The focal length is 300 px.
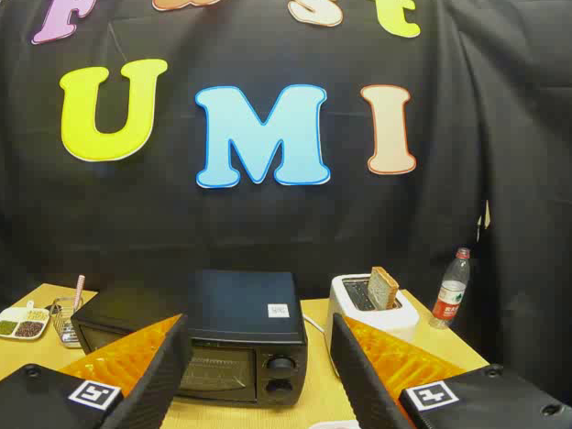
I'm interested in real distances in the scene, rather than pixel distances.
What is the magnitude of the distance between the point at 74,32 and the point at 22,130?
39.7cm

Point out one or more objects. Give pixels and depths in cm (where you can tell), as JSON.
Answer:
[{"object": "plastic bottle", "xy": [452, 289], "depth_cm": 58.5}, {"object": "white pop-up toaster", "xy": [365, 309], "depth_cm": 48.3}, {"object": "small wire basket", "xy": [62, 323]}, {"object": "black toaster oven", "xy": [206, 334], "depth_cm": 34.0}, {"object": "divided dish", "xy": [21, 324]}]

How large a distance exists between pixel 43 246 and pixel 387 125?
1.120 metres

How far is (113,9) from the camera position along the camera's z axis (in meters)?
0.573

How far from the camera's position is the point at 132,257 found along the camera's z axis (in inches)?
28.61

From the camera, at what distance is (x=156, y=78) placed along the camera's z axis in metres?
0.658

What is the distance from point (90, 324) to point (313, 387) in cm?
38.9

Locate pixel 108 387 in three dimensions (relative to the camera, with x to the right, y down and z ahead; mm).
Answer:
(-56, 66, 66)

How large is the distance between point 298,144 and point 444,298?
1.912 ft

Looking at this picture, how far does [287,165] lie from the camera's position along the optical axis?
0.767 m

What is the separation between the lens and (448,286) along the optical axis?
0.595 m

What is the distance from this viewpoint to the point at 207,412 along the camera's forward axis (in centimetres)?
35.5

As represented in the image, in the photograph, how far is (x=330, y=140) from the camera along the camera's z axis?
77.9cm

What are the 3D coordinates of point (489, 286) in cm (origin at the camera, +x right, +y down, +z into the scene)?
(70.5, 29.7, 80.7)

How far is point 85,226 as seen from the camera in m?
0.684
